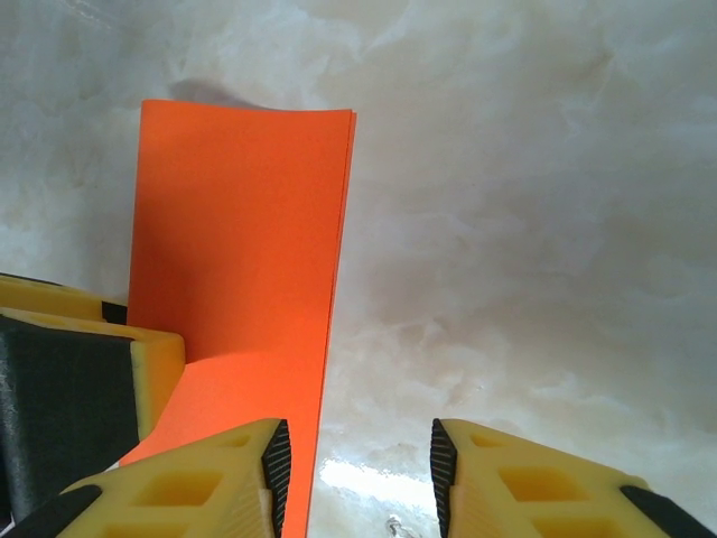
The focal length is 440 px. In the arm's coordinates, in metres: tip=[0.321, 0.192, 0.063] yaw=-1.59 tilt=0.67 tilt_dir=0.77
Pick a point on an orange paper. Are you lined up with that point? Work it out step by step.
Orange paper: at (242, 187)
Spot straight below the gripper: (442, 384)
Gap right in the image ≈ -0.078 m
Gap up in the image ≈ 0.070 m
Image right, in the arm's axes = (cos(yaw), sin(yaw)) = (cos(-1.59), sin(-1.59)) = (-0.019, -1.000)
Image up, in the arm's axes = (-sin(yaw), cos(yaw)) = (1.000, -0.019)
Move = gap right × image right + gap up × image up = -0.078 × (-0.019, -1.000) + 0.070 × (1.000, -0.019) = (0.071, 0.077) m
New position = tip + move = (0.321, 0.192) + (0.071, 0.077) = (0.392, 0.269) m
Length of the move = √(0.071² + 0.077²) = 0.105 m
Lined up (within 0.02 m)? 0.105 ≥ 0.02, so no
